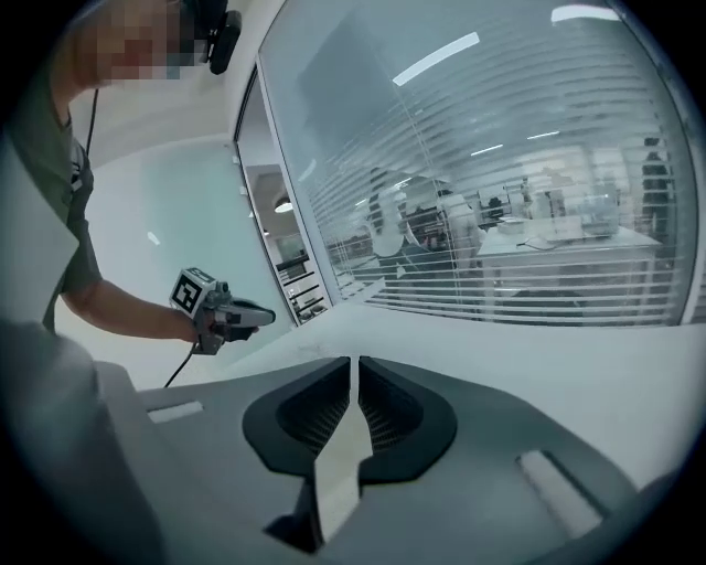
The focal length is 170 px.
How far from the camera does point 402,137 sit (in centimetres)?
30.5

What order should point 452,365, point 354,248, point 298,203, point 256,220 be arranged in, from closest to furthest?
point 452,365 < point 354,248 < point 298,203 < point 256,220

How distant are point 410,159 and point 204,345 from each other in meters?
0.574

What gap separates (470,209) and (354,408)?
399 millimetres

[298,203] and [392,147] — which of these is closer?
[392,147]

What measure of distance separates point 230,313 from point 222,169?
5.412 feet

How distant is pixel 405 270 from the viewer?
42.4cm

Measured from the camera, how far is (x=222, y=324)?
0.834 ft

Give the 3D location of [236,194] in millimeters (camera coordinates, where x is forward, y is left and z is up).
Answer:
(1202, 1040, 753)

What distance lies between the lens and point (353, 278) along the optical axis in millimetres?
594

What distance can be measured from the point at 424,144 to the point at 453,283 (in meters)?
0.308

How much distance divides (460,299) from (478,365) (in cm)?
15.5

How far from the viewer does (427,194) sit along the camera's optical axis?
1.055 feet

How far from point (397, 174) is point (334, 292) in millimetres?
508

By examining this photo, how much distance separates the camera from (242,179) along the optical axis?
47.81 inches

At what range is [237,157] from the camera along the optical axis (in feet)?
3.794

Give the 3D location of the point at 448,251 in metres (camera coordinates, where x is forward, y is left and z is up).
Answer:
(0.327, -0.202, 0.061)

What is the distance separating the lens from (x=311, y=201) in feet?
2.026

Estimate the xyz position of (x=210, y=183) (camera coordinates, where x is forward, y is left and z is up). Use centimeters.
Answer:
(105.0, 124.3, 83.0)

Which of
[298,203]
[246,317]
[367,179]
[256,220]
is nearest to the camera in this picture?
[246,317]

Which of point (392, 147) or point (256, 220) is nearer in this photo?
point (392, 147)

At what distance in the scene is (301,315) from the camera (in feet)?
5.517

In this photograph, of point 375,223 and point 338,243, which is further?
point 338,243
